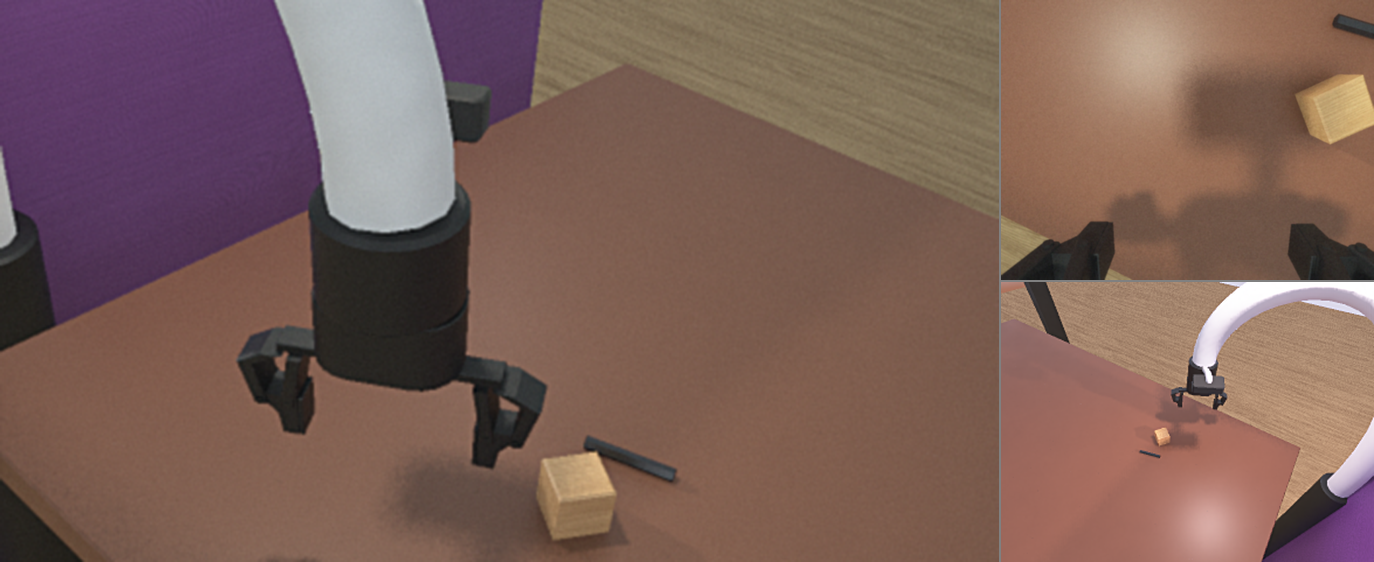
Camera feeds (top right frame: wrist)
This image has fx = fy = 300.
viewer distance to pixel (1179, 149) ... 24.3 centimeters
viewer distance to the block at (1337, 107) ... 20.3 centimeters
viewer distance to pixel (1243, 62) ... 22.9 centimeters
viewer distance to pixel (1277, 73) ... 23.2 centimeters
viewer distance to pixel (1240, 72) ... 23.1 centimeters
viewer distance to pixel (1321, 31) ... 22.5 centimeters
